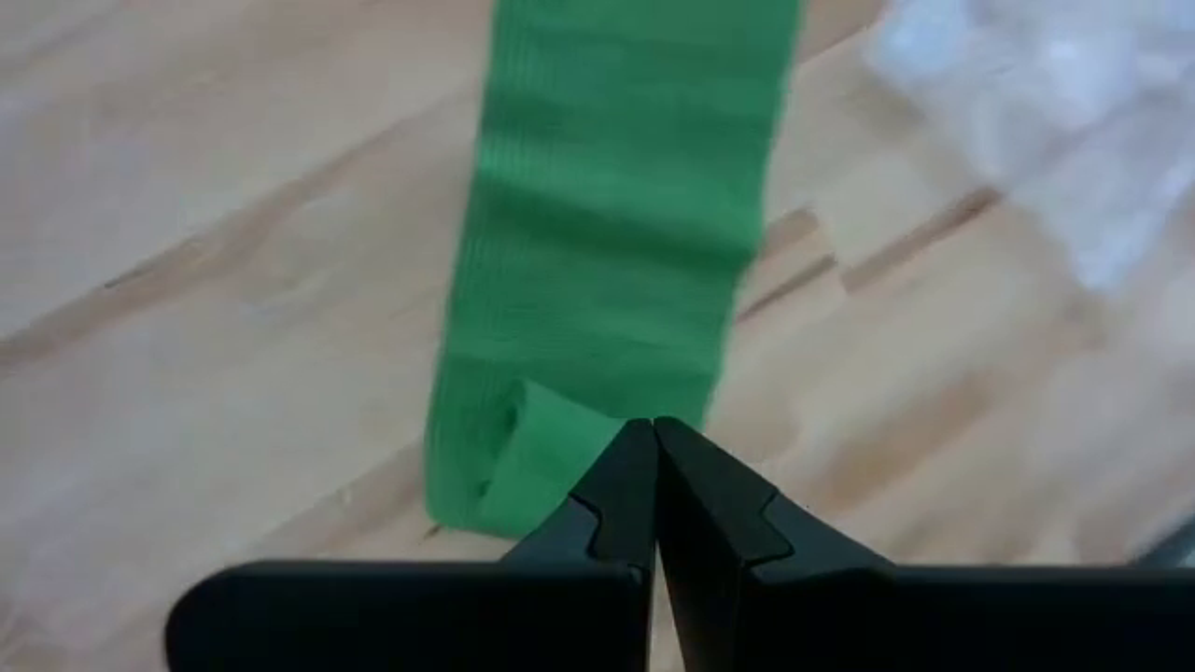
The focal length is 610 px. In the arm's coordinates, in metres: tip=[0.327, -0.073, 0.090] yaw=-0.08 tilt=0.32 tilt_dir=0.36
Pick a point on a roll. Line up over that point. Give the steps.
Roll: pixel (490, 448)
Going straight down, the gripper lands at: (547, 338)
Offset right in the picture ≈ -0.020 m
Offset up in the picture ≈ -0.037 m
Picture right, in the arm's axes = (cos(yaw), sin(yaw)) = (cos(-0.08), sin(-0.08)) = (0.997, -0.080)
Picture up, in the arm's axes = (-sin(yaw), cos(yaw)) = (0.080, 0.997)
Move = offset right × picture right + offset up × picture up = -0.020 × (0.997, -0.080) + (-0.037) × (0.080, 0.997) = (-0.023, -0.035) m
Goal = tip + move = (0.327, -0.073) + (-0.023, -0.035) = (0.304, -0.108) m
Length of the move = √((-0.023)² + (-0.035)²) = 0.042 m
Lined up to begin with (within 0.02 m)? 0.042 ≥ 0.02, so no
